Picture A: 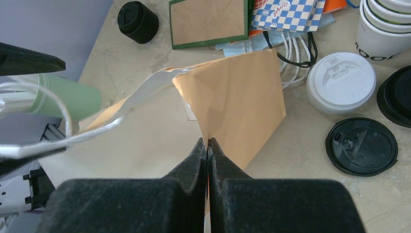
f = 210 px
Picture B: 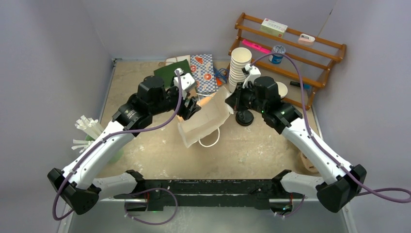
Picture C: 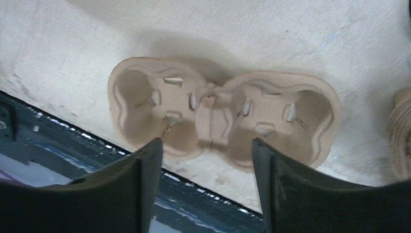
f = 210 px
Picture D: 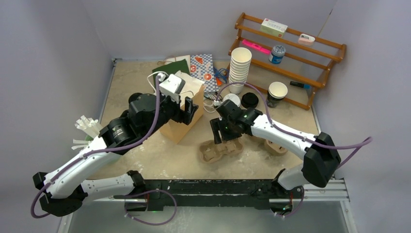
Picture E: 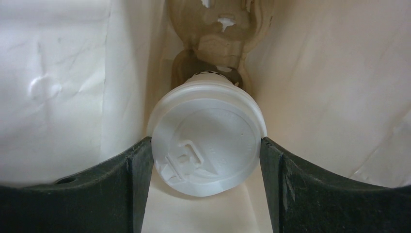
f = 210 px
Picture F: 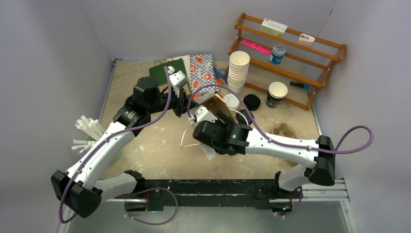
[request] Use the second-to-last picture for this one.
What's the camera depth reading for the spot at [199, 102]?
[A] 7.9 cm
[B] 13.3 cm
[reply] [B] 13.3 cm
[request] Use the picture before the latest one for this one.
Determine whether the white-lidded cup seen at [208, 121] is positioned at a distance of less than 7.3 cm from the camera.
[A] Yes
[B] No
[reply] [B] No
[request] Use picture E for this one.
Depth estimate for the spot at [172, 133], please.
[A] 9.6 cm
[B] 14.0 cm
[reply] [B] 14.0 cm
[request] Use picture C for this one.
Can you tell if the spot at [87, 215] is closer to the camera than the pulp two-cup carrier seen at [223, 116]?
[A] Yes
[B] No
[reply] [A] Yes
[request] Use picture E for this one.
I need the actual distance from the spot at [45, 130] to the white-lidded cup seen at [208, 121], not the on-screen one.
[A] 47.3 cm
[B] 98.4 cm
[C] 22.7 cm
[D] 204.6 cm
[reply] [C] 22.7 cm
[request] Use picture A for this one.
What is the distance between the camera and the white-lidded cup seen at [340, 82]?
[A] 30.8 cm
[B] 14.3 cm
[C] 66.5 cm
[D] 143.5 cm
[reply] [A] 30.8 cm
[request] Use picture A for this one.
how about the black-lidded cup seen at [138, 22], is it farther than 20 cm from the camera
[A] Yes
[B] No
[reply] [A] Yes
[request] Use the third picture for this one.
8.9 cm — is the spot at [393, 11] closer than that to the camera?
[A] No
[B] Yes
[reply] [A] No
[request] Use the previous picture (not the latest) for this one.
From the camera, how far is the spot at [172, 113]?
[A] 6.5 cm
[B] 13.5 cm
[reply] [B] 13.5 cm
